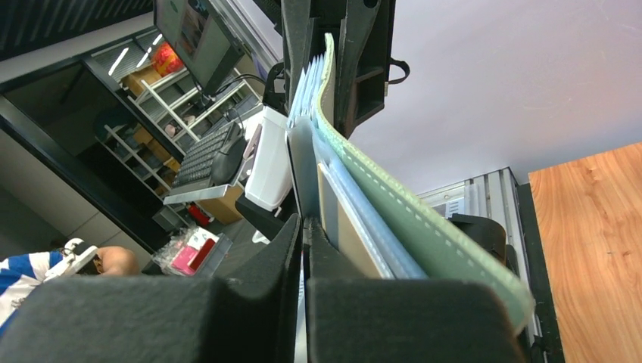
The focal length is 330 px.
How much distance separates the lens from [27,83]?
10.854ft

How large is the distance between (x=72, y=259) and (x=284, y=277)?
98.3 cm

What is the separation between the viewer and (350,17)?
16.8 cm

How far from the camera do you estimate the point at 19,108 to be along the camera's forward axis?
3355 mm

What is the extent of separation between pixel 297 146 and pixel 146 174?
4.83 m

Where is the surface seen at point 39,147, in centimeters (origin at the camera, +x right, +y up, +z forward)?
(-286.0, 33.5, 331.3)

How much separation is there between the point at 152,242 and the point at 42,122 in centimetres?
181.7

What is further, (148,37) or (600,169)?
(148,37)

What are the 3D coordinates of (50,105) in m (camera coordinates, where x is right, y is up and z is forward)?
(-3.167, 0.878, 3.813)

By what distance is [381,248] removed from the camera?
0.08 m

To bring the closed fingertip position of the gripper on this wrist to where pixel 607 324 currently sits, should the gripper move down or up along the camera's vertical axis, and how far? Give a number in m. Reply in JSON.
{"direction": "down", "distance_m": 0.145}

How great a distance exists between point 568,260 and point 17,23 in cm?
426.8

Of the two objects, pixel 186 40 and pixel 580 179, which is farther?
pixel 186 40

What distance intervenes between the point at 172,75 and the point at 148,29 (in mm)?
868

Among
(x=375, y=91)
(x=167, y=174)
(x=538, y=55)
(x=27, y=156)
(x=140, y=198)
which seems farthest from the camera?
(x=167, y=174)

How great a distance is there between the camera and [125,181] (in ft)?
13.54

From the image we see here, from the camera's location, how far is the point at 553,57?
516 millimetres

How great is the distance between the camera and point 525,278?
46.5 centimetres

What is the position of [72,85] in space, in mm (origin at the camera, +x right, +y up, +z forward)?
(-3038, 1161, 3985)

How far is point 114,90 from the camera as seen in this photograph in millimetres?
4005

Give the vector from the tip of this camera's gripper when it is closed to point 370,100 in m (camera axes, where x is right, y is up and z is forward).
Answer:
(0.040, 0.071, 0.065)

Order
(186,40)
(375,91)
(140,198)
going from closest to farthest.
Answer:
(375,91) < (186,40) < (140,198)

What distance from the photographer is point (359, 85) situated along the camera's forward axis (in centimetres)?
20.5

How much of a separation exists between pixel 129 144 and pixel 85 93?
78.7 centimetres

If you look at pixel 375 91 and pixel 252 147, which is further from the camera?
pixel 252 147

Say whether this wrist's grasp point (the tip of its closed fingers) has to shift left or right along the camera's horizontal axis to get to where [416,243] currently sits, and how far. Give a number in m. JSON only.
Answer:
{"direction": "right", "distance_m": 0.029}

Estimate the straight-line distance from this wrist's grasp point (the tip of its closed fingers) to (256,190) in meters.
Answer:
0.31
